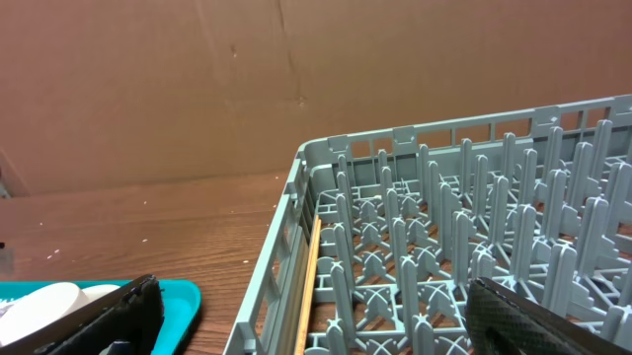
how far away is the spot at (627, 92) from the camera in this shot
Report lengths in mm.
Somewhere near 507 millimetres.
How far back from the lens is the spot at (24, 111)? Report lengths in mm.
The camera is 754 millimetres from the spot at (24, 111).
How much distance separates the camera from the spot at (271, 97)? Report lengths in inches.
24.2 inches or so.
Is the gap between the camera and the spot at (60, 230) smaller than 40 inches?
yes
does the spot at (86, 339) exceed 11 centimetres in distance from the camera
no
